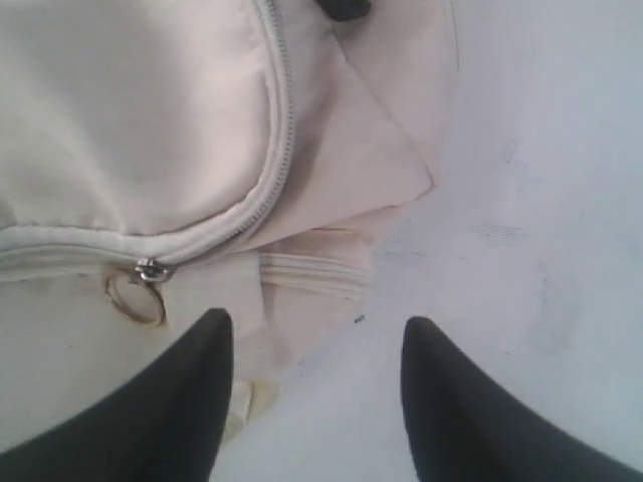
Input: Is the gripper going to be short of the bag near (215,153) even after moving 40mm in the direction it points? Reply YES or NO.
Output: YES
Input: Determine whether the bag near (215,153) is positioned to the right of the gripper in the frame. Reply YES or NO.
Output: NO
